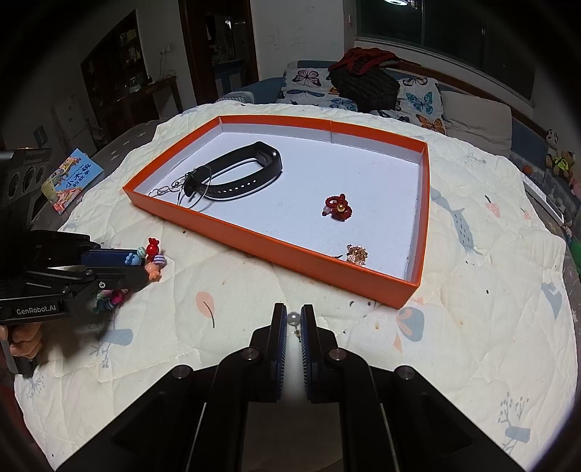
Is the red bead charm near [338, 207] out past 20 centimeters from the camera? Nope.
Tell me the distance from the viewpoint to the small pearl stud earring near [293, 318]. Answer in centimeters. Approximately 12.5 centimeters.
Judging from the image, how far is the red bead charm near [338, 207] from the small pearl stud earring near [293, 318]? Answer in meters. Approximately 0.088 meters.
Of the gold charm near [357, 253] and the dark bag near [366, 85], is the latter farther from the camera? Yep.
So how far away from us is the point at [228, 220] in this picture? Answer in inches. Approximately 7.1 inches.
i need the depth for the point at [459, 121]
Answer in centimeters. Approximately 102.0 centimeters.
